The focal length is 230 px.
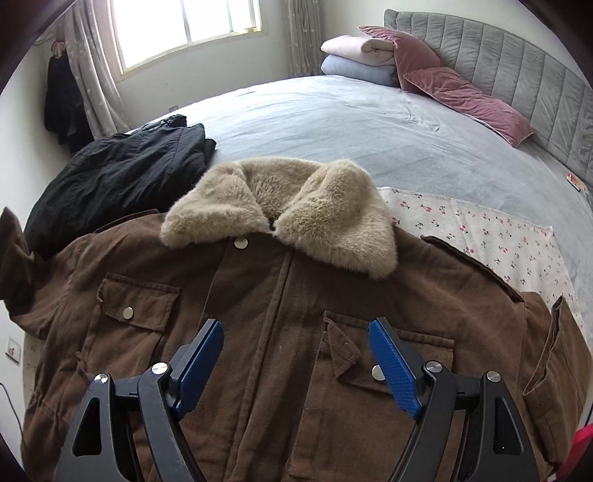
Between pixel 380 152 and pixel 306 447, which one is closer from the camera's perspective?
pixel 306 447

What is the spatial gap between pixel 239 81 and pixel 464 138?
207.9 cm

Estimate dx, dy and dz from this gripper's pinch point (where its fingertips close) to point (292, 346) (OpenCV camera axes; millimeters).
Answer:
(-5, 32, 42)

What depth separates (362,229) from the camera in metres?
0.209

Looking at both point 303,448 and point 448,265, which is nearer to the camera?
point 303,448

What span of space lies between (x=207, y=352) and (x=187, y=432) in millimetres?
121

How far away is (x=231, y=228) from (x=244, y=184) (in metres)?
0.068

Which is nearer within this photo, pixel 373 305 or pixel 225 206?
pixel 373 305

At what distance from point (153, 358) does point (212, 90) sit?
2.311 meters

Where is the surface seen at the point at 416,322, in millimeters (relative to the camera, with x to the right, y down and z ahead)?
(100, 54, 170)

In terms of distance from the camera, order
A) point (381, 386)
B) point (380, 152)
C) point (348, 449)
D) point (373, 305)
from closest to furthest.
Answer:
point (348, 449) < point (381, 386) < point (373, 305) < point (380, 152)

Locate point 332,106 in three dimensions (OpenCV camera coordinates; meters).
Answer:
(0.113, -0.494, 0.617)

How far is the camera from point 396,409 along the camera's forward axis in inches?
5.13

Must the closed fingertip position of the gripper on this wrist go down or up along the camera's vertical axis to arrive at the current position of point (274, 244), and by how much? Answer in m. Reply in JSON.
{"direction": "up", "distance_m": 0.051}

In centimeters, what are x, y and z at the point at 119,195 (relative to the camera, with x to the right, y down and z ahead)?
(-30.9, -10.9, 29.6)

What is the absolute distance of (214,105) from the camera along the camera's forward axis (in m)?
0.796

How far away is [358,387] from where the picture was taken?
5.69 inches

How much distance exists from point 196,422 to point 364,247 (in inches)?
8.22

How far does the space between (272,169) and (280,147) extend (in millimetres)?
168

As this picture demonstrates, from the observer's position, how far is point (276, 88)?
0.888m

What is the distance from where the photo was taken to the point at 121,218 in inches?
11.03

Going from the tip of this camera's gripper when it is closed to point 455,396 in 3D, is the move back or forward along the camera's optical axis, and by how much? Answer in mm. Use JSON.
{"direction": "back", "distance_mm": 76}

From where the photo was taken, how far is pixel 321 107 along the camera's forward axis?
0.610 meters

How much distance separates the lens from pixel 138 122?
144.0cm

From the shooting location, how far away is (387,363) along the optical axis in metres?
0.086

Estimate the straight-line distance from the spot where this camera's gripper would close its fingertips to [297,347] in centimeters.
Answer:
5.3

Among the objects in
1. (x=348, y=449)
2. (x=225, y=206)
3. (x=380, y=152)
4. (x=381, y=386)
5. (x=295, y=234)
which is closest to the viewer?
(x=348, y=449)
